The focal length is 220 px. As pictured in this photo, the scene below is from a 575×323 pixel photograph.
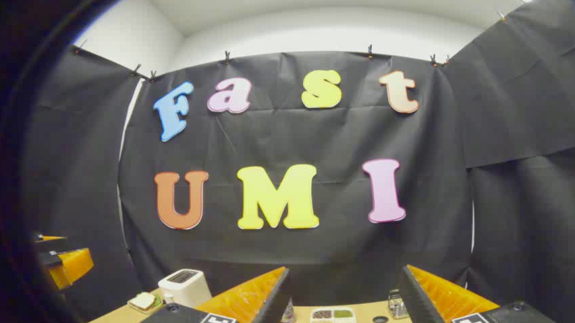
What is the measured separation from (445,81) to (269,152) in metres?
1.078

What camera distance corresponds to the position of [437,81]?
96.5cm

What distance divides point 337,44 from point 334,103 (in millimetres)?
568

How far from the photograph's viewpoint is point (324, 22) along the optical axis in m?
1.584

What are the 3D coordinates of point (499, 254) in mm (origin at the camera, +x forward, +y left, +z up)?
(475, -823, -410)

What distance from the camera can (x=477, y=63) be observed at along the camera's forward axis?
63.3 centimetres

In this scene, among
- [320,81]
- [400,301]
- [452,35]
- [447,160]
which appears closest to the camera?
[400,301]

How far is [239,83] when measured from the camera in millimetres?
1167

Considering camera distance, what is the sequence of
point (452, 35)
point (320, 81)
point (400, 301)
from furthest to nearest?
point (452, 35)
point (320, 81)
point (400, 301)

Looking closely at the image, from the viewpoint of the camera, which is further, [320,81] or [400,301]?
[320,81]

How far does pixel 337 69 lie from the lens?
111.9 cm

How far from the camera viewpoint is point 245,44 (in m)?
1.491

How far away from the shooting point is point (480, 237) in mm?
628

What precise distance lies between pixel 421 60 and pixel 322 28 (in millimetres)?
916

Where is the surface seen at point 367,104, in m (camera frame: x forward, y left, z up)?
(1.015, -0.384, 0.334)

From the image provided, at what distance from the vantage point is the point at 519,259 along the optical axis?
0.350 metres

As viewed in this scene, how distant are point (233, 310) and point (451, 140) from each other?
1149 mm

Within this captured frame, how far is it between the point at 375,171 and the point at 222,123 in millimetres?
811

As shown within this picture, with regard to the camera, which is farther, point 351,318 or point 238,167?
point 238,167

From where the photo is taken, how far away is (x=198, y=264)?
886mm

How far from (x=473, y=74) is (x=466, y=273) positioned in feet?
3.764

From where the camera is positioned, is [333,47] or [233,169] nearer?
[233,169]

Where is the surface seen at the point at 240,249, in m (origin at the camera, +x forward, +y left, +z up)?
(0.907, 0.234, -0.436)
